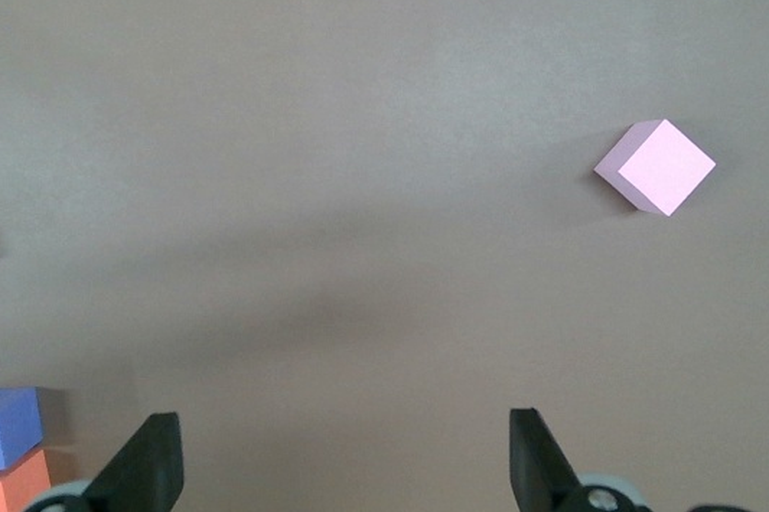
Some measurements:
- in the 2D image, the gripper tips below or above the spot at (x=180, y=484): above
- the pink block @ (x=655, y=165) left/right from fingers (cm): right 24
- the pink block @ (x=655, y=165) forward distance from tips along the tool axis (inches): 12
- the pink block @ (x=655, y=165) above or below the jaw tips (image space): above
